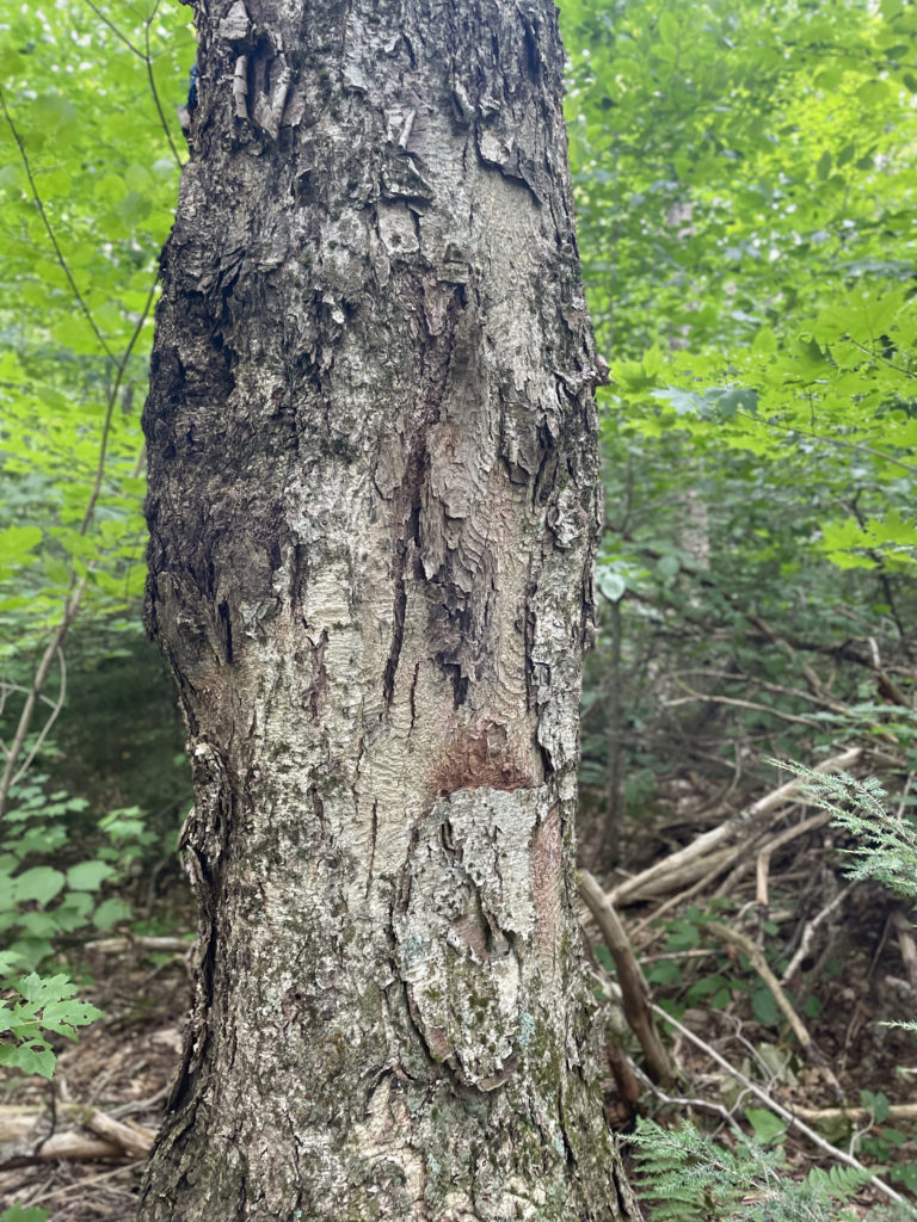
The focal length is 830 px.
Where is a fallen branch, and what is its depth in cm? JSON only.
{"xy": [779, 1108], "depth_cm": 146.8}
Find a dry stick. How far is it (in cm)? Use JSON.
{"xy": [725, 829], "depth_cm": 224.0}
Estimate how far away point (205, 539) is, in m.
1.06
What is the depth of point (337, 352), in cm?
102.9
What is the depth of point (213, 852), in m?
1.07
